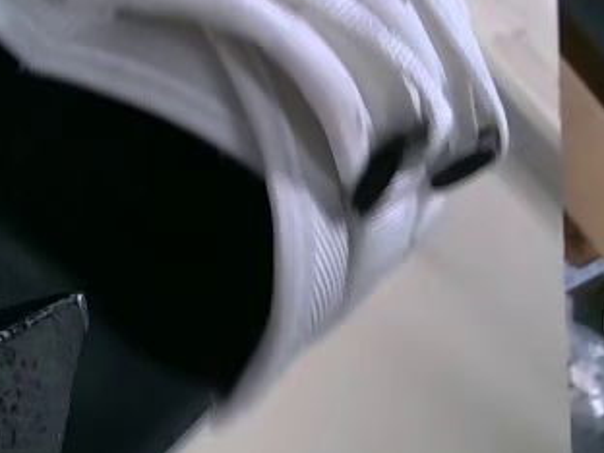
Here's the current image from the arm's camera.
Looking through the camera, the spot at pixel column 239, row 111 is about 11 cm away.
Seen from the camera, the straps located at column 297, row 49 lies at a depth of 11 cm.
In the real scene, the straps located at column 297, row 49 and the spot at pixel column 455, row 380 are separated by 13 cm, point to point.
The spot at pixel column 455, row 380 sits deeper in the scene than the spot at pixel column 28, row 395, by 13 cm.
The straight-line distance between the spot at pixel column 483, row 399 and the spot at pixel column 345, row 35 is 13 cm.
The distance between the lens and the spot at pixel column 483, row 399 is 22 cm.
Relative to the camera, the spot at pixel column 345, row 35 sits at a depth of 12 cm.
